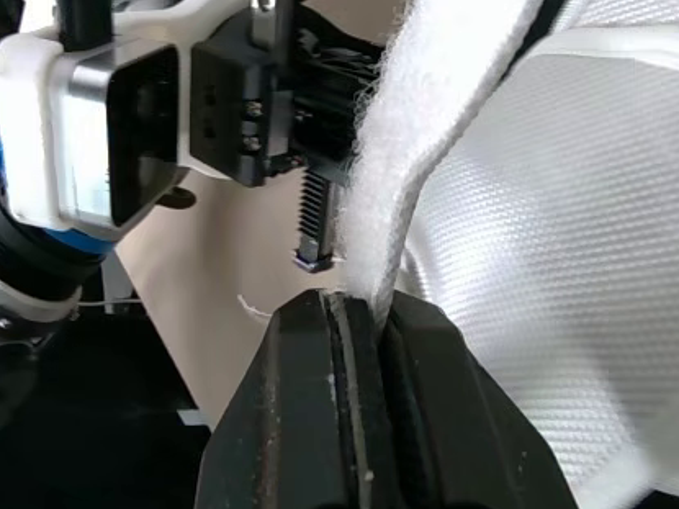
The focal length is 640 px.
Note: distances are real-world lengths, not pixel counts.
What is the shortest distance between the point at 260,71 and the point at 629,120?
0.091 meters

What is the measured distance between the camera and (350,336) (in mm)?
73

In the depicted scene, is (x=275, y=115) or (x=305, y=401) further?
(x=275, y=115)

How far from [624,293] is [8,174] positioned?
138mm

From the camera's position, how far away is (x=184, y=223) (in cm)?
32.8

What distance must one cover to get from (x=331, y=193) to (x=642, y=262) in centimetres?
11.4

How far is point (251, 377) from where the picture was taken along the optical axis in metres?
0.070

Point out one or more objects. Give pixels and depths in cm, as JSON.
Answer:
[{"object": "strap", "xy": [467, 79], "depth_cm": 6.5}]

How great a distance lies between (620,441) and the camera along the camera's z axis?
0.110 meters

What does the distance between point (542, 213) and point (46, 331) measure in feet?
0.790

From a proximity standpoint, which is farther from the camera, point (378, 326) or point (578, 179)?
point (578, 179)

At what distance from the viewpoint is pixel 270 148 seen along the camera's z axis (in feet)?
0.588

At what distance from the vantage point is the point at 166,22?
0.566ft

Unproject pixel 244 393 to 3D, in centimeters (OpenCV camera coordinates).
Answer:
(-1.0, 1.5, 6.9)

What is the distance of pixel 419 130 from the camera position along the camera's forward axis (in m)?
0.073

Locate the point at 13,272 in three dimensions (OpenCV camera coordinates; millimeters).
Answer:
(-137, 8, 260)

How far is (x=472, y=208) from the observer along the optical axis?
0.474ft

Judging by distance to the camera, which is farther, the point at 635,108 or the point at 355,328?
the point at 635,108
